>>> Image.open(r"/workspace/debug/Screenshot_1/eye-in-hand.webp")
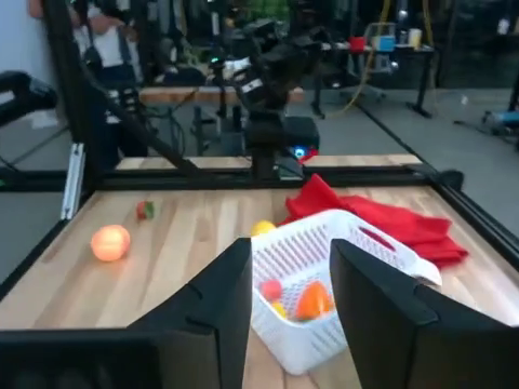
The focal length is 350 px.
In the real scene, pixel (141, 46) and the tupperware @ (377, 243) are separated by 182.0cm, point to point.
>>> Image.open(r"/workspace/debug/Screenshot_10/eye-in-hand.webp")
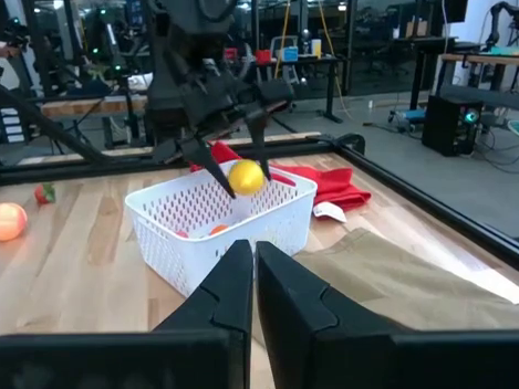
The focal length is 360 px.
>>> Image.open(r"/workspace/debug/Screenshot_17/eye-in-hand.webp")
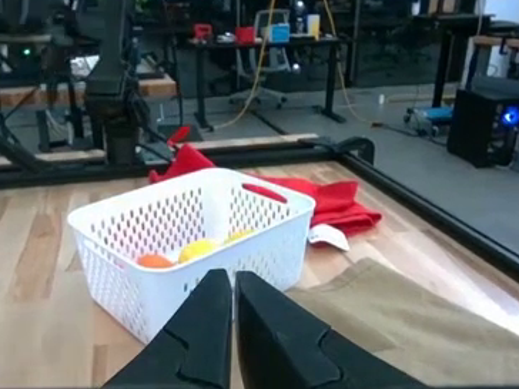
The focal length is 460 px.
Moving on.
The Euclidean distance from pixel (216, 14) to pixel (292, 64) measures 79.7cm.
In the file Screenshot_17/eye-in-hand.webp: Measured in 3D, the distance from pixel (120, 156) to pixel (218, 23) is 337.3cm.
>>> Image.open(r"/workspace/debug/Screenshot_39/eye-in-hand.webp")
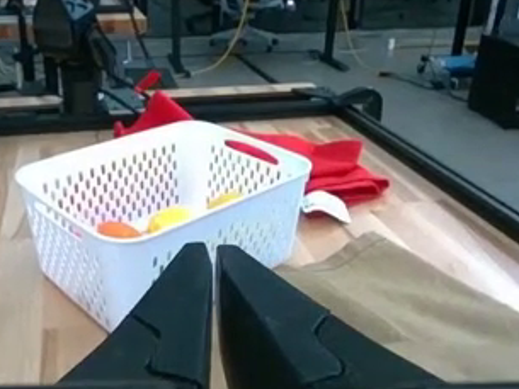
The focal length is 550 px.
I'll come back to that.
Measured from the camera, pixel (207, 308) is 7.9cm away.
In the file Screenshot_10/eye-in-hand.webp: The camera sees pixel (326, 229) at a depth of 50.8cm.
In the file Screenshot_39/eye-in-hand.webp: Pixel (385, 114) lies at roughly 355.9cm from the camera.
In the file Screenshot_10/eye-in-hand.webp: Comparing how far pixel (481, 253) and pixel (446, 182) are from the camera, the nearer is pixel (481, 253).
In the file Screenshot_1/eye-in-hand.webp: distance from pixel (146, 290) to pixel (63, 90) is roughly 42.3cm
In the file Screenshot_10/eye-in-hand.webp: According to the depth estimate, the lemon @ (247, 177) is 42.0cm from the camera.
